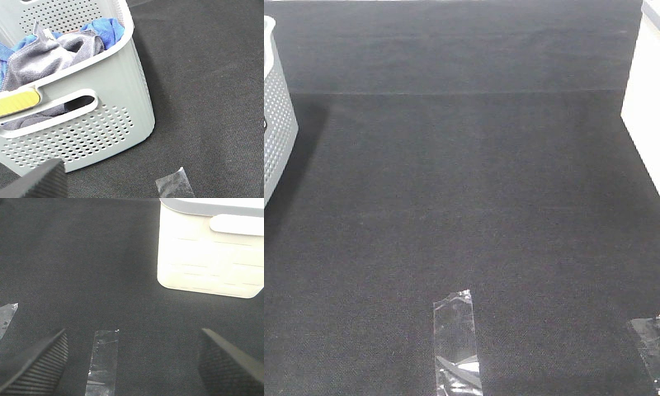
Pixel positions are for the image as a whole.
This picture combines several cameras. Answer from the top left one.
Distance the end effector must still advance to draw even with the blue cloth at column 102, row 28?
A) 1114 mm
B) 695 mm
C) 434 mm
C) 434 mm
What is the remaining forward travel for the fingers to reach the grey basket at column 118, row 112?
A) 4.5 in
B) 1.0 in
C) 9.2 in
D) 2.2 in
C) 9.2 in
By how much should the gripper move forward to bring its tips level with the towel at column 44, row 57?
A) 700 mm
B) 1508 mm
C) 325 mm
C) 325 mm
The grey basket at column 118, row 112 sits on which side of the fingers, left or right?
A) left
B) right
A) left
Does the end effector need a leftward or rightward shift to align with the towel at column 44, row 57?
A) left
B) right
A) left
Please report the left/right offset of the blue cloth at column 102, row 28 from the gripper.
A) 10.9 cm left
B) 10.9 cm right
A) 10.9 cm left
